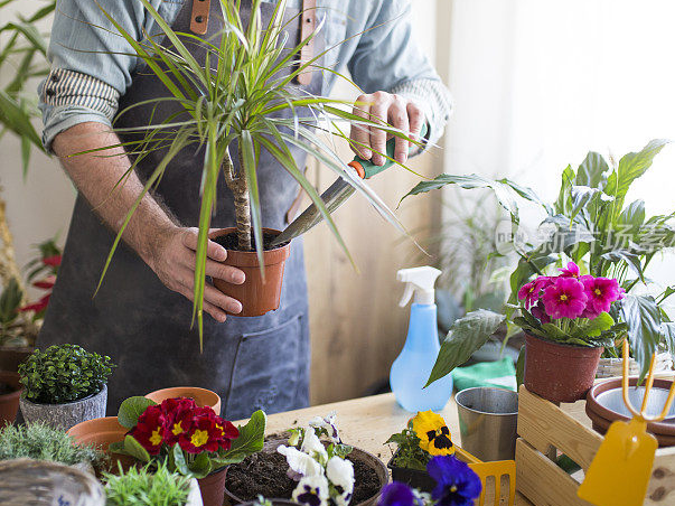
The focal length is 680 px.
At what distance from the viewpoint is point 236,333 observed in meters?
1.41

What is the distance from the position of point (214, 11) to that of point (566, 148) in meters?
1.11

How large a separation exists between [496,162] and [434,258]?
1.32 feet

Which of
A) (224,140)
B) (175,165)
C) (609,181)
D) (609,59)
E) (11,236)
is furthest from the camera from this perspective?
(11,236)

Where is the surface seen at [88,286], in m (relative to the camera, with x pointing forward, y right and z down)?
(1.41, -0.53, 0.07)

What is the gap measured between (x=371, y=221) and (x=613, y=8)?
1.04m

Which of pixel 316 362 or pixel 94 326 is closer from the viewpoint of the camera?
pixel 94 326

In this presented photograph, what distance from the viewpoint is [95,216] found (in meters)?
1.37

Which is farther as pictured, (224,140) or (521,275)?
(521,275)

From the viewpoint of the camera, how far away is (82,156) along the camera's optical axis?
44.2 inches

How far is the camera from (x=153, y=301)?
4.51 feet

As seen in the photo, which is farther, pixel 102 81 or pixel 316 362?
pixel 316 362

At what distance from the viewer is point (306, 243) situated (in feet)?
7.61

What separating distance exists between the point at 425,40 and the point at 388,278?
0.87m

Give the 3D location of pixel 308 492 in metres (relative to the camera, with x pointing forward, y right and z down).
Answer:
(0.77, -0.03, 0.27)

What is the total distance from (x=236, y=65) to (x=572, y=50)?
1330mm

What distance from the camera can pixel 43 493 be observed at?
0.63 meters

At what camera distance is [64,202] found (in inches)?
96.9

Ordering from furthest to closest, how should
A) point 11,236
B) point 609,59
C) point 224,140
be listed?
point 11,236
point 609,59
point 224,140

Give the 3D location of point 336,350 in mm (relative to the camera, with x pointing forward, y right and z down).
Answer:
(2476, -6, 356)

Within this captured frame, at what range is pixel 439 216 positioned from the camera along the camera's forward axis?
255 cm

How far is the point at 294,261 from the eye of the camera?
5.12 ft

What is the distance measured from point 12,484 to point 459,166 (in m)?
2.00
